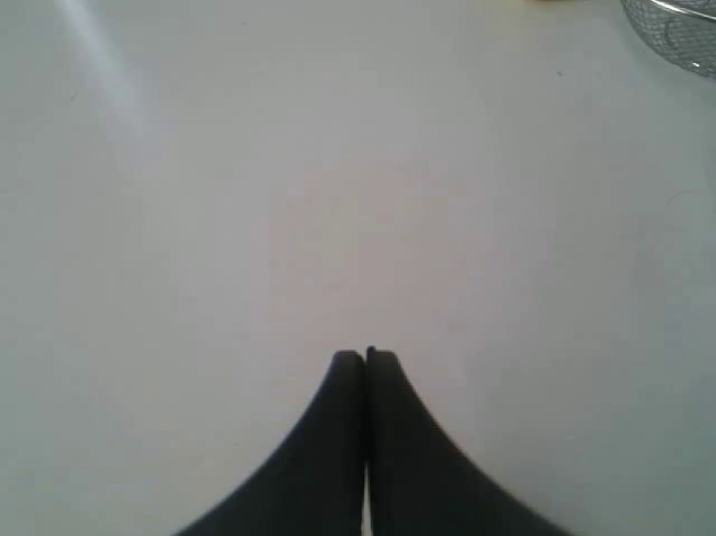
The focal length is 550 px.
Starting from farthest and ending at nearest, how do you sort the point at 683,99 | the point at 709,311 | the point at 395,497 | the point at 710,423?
the point at 683,99 > the point at 709,311 > the point at 710,423 > the point at 395,497

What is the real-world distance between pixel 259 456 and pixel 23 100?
372 mm

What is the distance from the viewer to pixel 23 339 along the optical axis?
0.280m

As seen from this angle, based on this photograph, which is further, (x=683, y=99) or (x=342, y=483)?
(x=683, y=99)

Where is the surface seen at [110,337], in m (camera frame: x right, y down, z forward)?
(-0.121, 0.034, 0.274)

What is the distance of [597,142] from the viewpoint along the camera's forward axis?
0.321 metres

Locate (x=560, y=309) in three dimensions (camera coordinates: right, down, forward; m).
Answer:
(0.091, 0.019, 0.252)

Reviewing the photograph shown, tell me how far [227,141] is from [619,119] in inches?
9.73

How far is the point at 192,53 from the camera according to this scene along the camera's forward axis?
45.5 centimetres

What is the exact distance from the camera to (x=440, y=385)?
235mm

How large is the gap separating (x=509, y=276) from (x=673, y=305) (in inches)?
2.74

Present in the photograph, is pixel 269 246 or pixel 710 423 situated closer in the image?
pixel 710 423

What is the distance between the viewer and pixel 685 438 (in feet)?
0.690

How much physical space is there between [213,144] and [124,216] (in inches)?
3.01

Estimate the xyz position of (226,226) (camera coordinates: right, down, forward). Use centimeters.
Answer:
(-7.5, -2.4, 31.4)

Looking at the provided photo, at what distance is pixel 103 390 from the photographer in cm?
25.5

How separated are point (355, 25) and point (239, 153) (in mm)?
173

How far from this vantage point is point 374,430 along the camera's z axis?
0.088 m

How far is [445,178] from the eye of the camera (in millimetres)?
318

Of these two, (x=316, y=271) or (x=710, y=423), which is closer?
(x=710, y=423)

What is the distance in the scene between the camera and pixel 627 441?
0.212m

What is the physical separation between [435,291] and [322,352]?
6.1cm

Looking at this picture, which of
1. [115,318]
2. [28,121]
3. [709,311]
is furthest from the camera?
[28,121]
